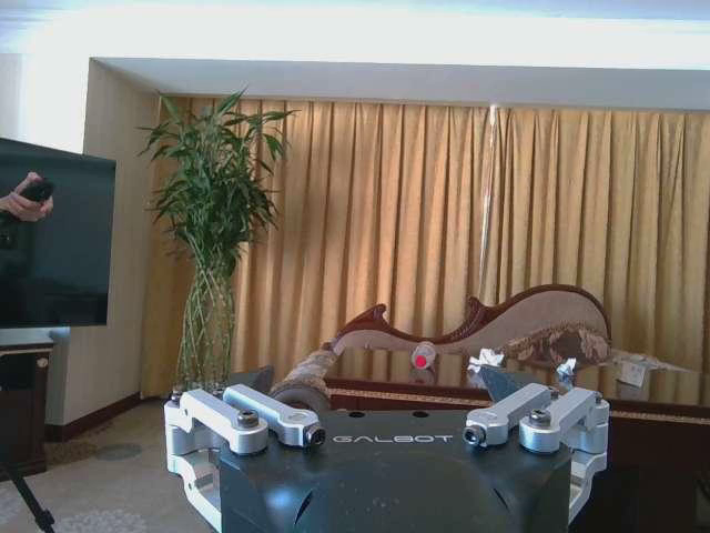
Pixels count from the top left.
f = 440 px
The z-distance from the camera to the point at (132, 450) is 2.5 m.
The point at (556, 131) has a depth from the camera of 3.2 m.
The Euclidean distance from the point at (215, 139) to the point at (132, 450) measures 1.9 m.
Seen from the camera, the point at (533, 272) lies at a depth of 3.2 m.
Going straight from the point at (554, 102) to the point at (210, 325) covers 2.7 m.
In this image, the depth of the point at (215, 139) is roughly 2.6 m.
